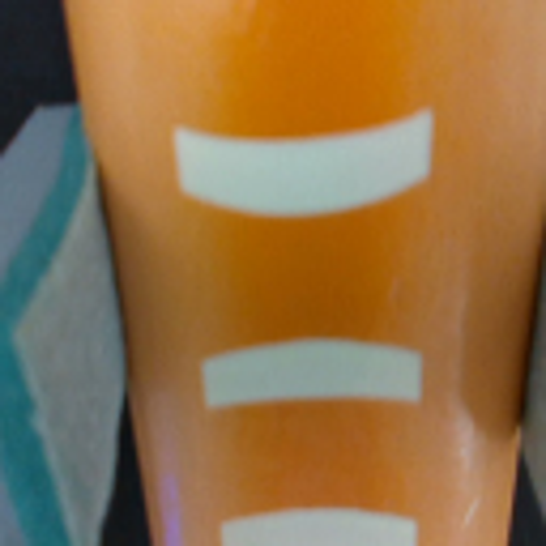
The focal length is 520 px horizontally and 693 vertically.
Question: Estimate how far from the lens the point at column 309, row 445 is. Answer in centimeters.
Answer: About 8.5 cm.

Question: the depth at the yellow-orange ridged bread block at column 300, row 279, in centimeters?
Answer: About 7.4 cm.

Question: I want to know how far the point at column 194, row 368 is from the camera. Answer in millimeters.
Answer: About 84 mm.

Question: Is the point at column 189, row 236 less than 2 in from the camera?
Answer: No.

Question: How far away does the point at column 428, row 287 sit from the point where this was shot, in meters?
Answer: About 0.077 m.

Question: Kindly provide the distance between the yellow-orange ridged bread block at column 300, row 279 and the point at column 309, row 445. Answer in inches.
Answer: About 0.9 in.

